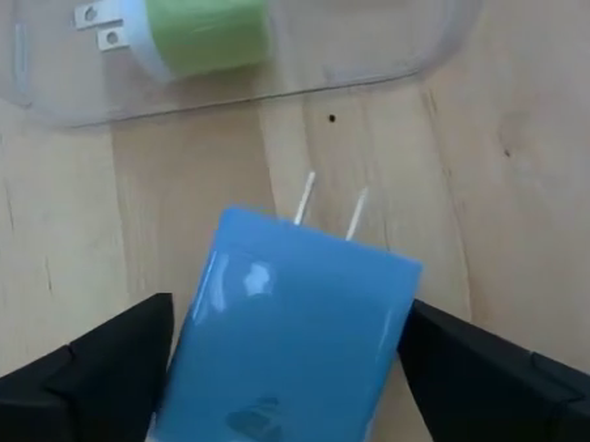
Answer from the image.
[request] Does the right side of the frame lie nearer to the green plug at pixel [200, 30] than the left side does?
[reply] no
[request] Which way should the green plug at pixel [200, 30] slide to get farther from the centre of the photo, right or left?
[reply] left
